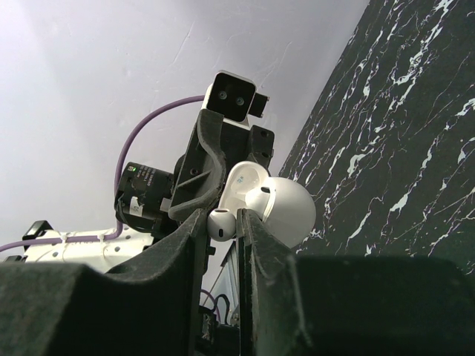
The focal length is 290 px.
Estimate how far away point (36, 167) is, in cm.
69.3
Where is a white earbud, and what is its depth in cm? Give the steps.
Pixel: (221, 220)
Edge pixels: (221, 208), (221, 241)
Size in the image = 241 - 208 = 33 px
True size ~ 1.6 cm
Depth = focal length * true size / size in the image = 290 * 1.6 / 33 = 14.1 cm
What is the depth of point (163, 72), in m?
0.647
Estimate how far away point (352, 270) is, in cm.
3.3
